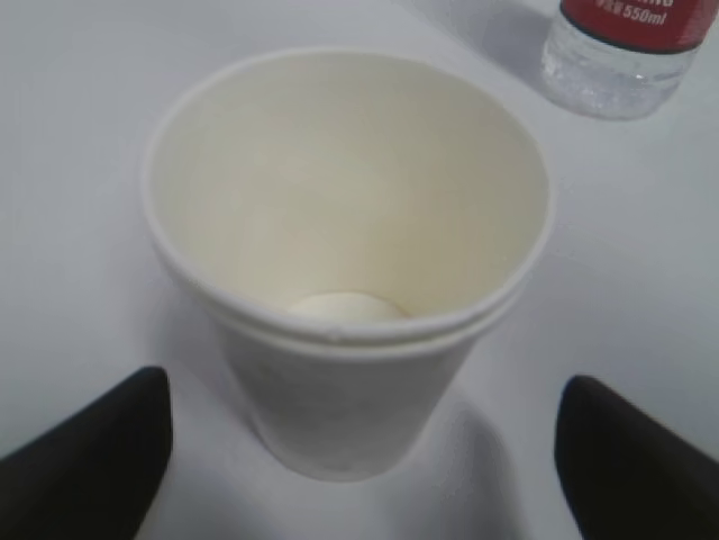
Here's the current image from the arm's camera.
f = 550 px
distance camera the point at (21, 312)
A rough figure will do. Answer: 17 centimeters
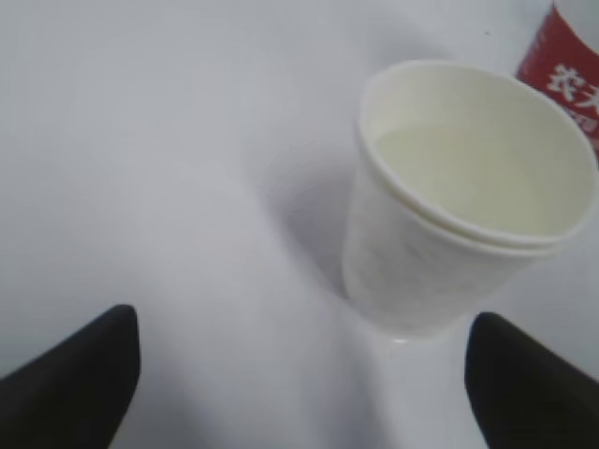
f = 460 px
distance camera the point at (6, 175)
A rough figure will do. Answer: 22 centimeters
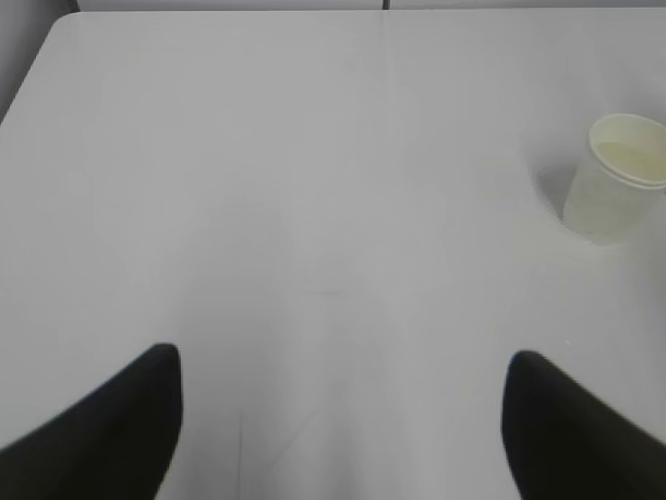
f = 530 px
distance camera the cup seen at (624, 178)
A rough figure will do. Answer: 37 centimeters
